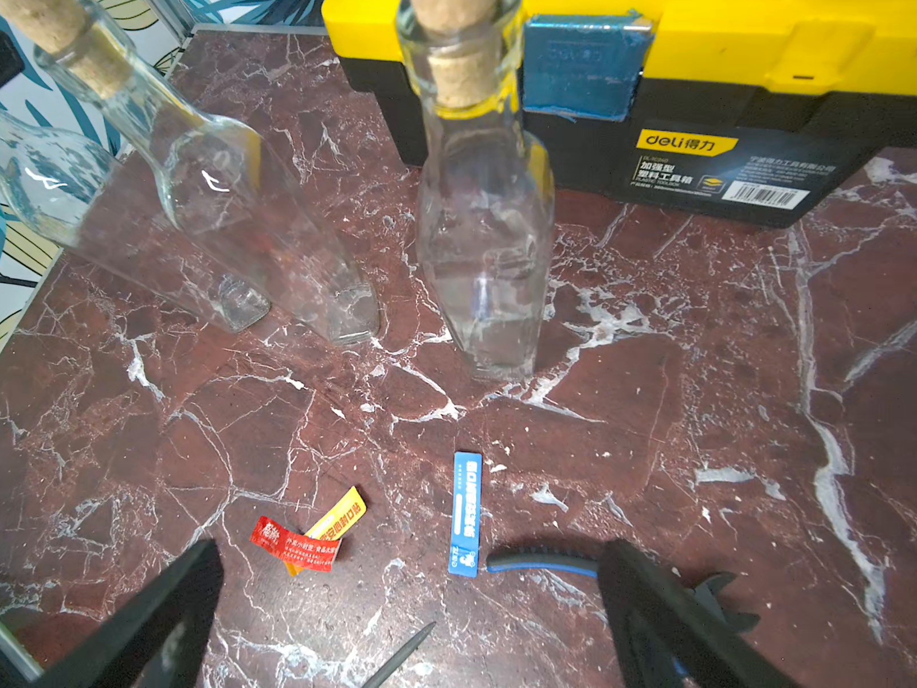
[request] Determine the axial distance between the fingertips and the blue label at <468, 462>. Answer in a sentence.
[reply] The remaining forward travel before the fingers are even with the blue label at <468, 462> is 169mm.
[request] Specify the displacement of the fingertips to the white label at <762, 194>, resolved along the gripper's left-right, up-down and forward-back axes. Answer in a sentence.
[reply] To touch the white label at <762, 194>, the robot must shift its gripper 245mm to the right, 52mm up and 221mm forward.
[request] Check the distance from my fingertips to the yellow label at <674, 141>. Answer in a sentence.
[reply] Distance from the claw tips to the yellow label at <674, 141> is estimated at 298mm.
[request] Give the horizontal offset in the image from the fingertips to the blue label at <468, 462>. Answer in a sentence.
[reply] Seen from the wrist camera, the blue label at <468, 462> is offset from the fingertips by 47mm to the right.
